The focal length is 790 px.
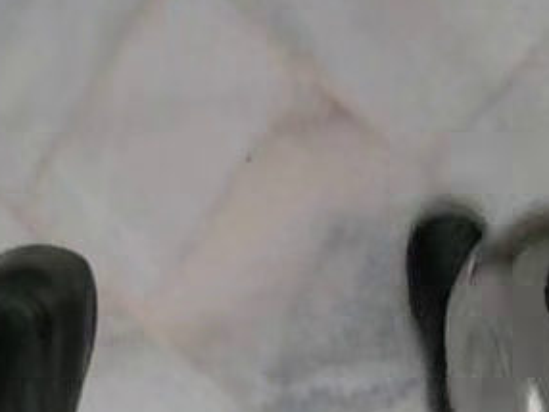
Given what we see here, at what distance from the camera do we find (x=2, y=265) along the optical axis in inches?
3.52

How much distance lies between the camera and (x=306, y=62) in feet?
2.070

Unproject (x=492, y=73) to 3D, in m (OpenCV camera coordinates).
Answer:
(0.171, -0.104, 0.615)

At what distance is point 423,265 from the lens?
615 millimetres

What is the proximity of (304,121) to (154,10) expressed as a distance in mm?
154

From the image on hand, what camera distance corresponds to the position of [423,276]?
2.017ft

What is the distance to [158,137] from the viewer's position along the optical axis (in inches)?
25.39

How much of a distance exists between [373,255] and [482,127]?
0.133m

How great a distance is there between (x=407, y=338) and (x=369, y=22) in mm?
255

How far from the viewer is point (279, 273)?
63.5 centimetres

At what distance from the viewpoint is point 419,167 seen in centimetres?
62.1

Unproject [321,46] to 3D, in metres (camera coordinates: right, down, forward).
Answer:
(0.038, -0.127, 0.629)

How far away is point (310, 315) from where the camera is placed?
2.074ft

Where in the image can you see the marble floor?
(229, 52)

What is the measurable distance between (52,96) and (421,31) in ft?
1.006
